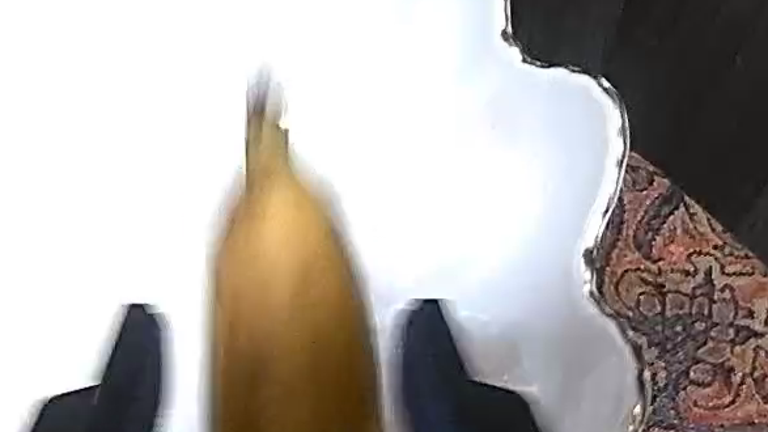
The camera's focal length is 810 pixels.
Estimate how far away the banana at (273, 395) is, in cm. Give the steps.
Real size ~ 2.4 cm
Opposite edges: (210, 401), (378, 387)
Apparent size = sqrt((378 - 210)**2 + (401 - 387)**2) = 169 px
Depth = focal length * real size / apparent size = 810 * 2.4 / 169 = 11.5 cm
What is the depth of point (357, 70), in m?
0.224
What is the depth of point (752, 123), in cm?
24.9
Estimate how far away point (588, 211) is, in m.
0.157
